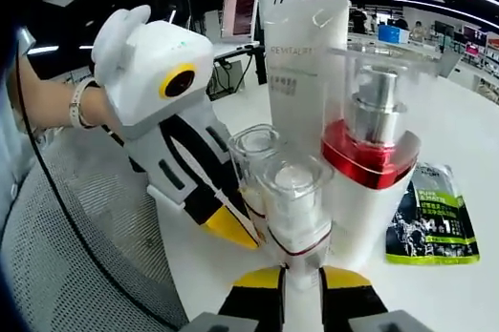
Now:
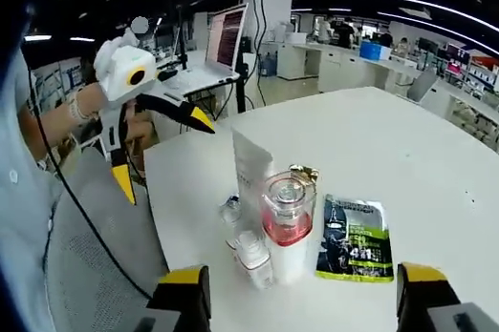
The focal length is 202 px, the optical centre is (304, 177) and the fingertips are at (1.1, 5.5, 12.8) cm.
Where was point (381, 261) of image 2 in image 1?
[462, 236]
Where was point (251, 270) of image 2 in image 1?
[296, 256]
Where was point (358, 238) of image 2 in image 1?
[432, 206]
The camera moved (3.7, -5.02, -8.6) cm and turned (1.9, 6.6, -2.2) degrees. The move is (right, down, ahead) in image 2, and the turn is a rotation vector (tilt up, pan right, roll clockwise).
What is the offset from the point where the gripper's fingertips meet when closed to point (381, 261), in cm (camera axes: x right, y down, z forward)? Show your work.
Match in image 1: (462, 236)
Lens distortion: too large to triangulate
Depth ~ 26.8 cm
Right of the camera ~ 11.6 cm
Down from the camera ~ 12.7 cm
From the fingertips = (right, down, depth) - fingertips = (11.6, 12.7, 26.8) - (1.1, 5.5, 12.8) = (10.5, 7.2, 14.0) cm
Between the fingers? no
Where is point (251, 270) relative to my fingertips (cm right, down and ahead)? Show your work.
Match in image 1: (296, 256)
Lens distortion: too large to triangulate
Depth ~ 18.1 cm
Right of the camera ~ -5.2 cm
Down from the camera ~ 9.3 cm
From the fingertips = (right, down, depth) - fingertips = (-5.2, 9.3, 18.1) - (1.1, 5.5, 12.8) = (-6.3, 3.8, 5.3) cm
Between the fingers? no
